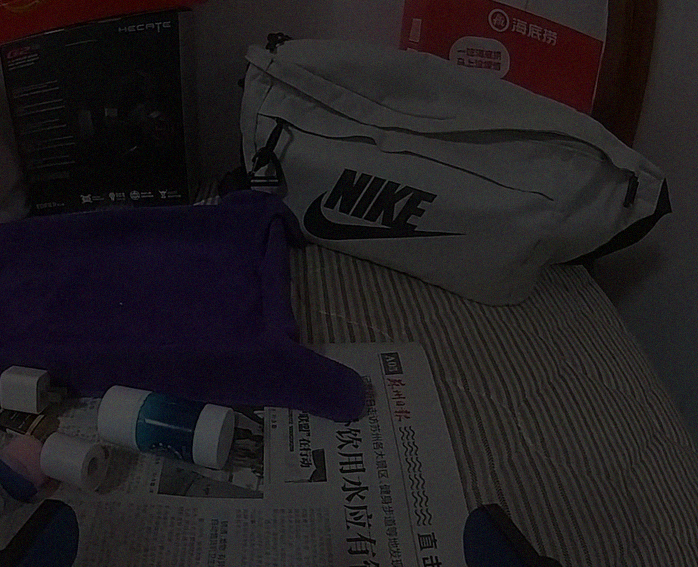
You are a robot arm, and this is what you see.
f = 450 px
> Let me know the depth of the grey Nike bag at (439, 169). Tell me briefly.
37.0 centimeters.
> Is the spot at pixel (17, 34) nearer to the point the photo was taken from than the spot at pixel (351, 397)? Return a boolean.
false
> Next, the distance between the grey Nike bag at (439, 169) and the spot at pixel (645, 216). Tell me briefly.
Roughly 24.2 centimeters in a straight line.
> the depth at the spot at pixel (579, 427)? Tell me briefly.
It's 29.9 centimeters away.
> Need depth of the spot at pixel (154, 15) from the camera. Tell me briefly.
Somewhere near 37.6 centimeters.
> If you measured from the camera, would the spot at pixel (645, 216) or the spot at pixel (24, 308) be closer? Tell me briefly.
The spot at pixel (24, 308) is closest.
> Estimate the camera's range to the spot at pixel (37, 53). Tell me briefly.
Roughly 36.3 centimeters.
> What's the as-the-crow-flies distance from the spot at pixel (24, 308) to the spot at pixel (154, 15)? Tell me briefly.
I'd say 31.8 centimeters.
